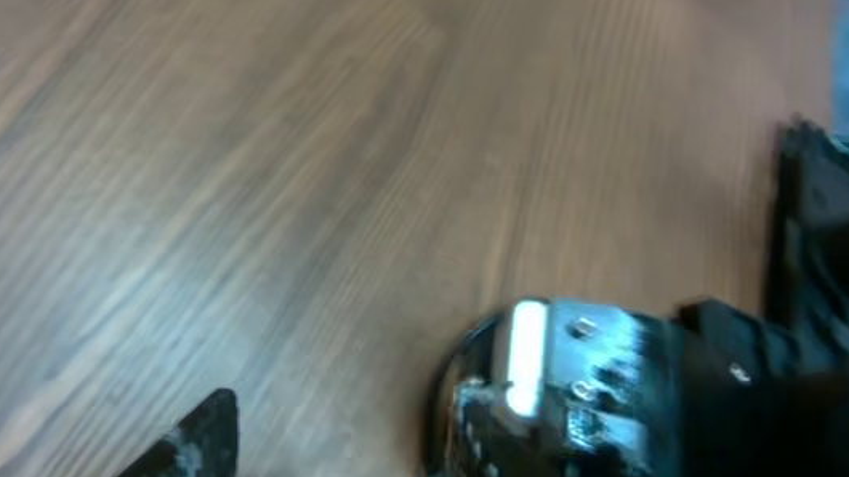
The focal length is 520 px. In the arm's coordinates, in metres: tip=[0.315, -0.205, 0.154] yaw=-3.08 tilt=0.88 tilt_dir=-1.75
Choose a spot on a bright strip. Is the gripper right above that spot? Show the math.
Bright strip: at (526, 359)
Going straight down, the gripper lands at: (249, 435)
Error right in the picture ≈ 0.074 m
Error up in the picture ≈ 0.023 m
Picture right, in the arm's axes = (cos(yaw), sin(yaw)) = (cos(-3.08), sin(-3.08)) = (-0.998, -0.062)
Picture up, in the arm's axes = (-sin(yaw), cos(yaw)) = (0.062, -0.998)
Move = error right × picture right + error up × picture up = 0.074 × (-0.998, -0.062) + 0.023 × (0.062, -0.998) = (-0.072, -0.028) m
New position = tip + move = (0.315, -0.205) + (-0.072, -0.028) = (0.243, -0.233) m
Length of the move = √((-0.072)² + (-0.028)²) = 0.077 m
Lined up (within 0.02 m)? 0.077 ≥ 0.02, so no
